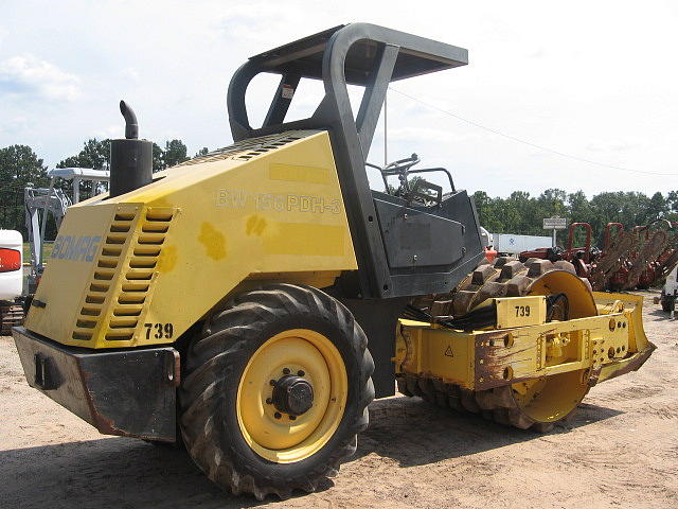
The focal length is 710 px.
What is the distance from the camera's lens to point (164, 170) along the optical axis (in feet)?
18.1

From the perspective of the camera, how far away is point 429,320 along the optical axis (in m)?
6.03

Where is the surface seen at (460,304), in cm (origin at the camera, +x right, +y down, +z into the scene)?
(104, 43, 606)

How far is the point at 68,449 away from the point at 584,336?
14.8ft

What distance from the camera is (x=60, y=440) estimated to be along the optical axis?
591 cm

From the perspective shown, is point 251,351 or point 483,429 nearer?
point 251,351

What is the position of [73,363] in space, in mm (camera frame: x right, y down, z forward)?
(-1411, 578, 3756)

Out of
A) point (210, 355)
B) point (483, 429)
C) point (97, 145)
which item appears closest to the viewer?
point (210, 355)

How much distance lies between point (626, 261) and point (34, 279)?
618 inches

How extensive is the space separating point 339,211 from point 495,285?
1.95 meters

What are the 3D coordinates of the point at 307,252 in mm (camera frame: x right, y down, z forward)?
(-205, -10, 4625)

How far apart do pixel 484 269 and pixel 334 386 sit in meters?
2.33

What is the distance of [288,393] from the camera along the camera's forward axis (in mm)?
4336

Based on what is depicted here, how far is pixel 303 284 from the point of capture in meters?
4.62

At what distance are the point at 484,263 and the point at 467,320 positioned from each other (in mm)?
987

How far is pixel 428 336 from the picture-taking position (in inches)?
228

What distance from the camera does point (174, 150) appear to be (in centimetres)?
6397

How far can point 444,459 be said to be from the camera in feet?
17.8

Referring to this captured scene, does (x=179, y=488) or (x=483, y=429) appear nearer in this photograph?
(x=179, y=488)

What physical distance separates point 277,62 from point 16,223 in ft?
230

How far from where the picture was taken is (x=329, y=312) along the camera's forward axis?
4520 millimetres

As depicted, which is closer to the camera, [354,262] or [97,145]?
[354,262]

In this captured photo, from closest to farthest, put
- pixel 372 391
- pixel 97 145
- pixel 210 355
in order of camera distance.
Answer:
1. pixel 210 355
2. pixel 372 391
3. pixel 97 145
